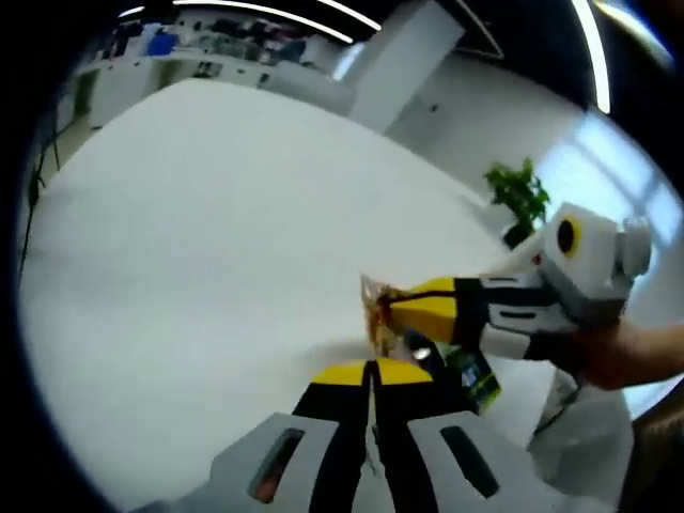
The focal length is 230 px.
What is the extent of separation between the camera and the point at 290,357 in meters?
0.136

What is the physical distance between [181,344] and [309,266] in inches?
5.06

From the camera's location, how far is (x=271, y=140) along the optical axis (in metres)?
0.338

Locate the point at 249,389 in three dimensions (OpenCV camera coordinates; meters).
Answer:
(-0.068, 0.075, 0.107)

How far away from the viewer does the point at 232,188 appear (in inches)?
8.24

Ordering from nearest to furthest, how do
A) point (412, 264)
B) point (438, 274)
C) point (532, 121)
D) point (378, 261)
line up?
point (378, 261) → point (412, 264) → point (438, 274) → point (532, 121)

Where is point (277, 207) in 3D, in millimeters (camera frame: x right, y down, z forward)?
(-94, -60, 229)

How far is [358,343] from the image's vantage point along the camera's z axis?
173 millimetres

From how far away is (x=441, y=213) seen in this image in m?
0.556

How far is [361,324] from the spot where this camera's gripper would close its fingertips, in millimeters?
64

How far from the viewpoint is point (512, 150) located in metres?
1.820

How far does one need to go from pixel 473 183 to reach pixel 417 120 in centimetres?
129.4

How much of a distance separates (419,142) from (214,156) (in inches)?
119.26

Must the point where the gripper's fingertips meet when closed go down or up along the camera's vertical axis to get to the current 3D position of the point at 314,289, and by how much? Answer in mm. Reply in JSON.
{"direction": "up", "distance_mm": 29}

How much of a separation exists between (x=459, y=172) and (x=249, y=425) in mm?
2782

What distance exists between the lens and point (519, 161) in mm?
1778

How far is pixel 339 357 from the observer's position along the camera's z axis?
15.6cm

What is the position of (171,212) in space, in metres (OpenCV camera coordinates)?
(-0.174, -0.046, 0.146)

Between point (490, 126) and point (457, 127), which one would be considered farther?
point (457, 127)

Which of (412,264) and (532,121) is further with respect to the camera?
(532,121)

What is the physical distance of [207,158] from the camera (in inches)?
8.52

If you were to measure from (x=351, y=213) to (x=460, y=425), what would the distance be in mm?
282

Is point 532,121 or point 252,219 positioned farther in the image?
point 532,121

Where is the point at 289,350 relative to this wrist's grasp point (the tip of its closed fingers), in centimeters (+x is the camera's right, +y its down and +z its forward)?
(-4.8, 0.8, 1.5)

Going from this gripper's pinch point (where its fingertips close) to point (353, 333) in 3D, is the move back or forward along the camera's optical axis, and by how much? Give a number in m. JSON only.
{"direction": "forward", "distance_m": 0.053}

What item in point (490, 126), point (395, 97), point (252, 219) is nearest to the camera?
point (252, 219)

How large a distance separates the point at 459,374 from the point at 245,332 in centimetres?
19.9
